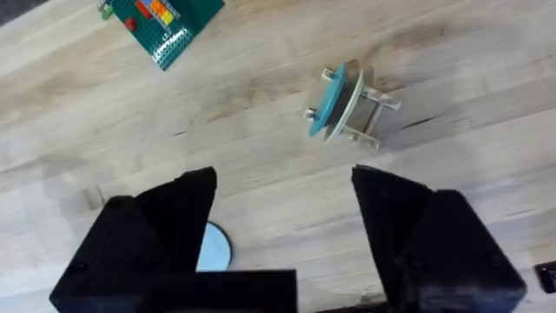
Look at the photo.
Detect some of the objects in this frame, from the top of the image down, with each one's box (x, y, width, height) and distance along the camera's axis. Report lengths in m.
green lego baseplate: [107, 0, 117, 70]; 0.558 m
blue plate: [309, 63, 37, 74]; 0.404 m
light blue round lid: [196, 223, 36, 48]; 0.592 m

